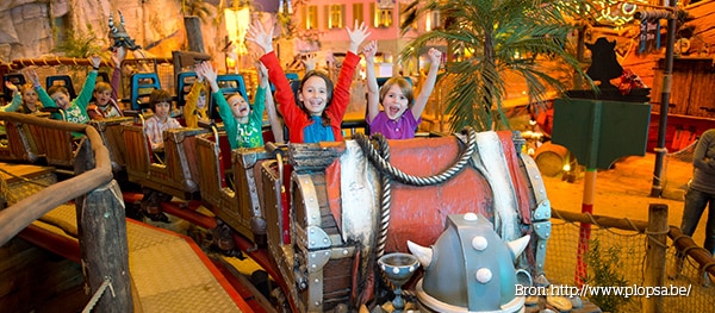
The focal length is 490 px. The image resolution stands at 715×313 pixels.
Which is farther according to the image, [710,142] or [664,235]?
[710,142]

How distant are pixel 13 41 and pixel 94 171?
17.3 meters

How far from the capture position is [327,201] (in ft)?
6.81

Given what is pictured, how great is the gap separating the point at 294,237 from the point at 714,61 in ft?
30.9

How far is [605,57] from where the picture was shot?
3787 mm

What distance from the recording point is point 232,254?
429 cm

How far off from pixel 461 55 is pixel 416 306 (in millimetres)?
3101

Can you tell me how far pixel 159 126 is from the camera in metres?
5.30

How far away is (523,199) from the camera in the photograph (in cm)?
226

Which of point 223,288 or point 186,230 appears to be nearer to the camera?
point 223,288

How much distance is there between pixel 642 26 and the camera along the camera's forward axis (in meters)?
7.54

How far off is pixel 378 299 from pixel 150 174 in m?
3.84

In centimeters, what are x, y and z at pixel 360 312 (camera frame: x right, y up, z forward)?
(1, -63, 197)

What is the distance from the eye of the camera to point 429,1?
4.46m

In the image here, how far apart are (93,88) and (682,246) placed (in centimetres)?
618

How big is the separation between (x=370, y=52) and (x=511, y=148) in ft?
5.22

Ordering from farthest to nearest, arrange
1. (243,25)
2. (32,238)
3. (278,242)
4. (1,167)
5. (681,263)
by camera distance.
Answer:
(243,25) → (1,167) → (32,238) → (681,263) → (278,242)

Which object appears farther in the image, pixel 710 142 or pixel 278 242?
pixel 710 142

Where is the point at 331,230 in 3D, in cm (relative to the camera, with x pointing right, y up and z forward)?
(-11, -31, 207)

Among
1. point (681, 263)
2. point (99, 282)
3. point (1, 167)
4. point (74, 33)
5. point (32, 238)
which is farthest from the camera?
point (74, 33)

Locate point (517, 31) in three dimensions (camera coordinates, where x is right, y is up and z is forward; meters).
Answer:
(1.34, 1.05, 4.09)

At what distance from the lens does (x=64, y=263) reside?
16.5 ft

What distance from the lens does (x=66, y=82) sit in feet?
23.0
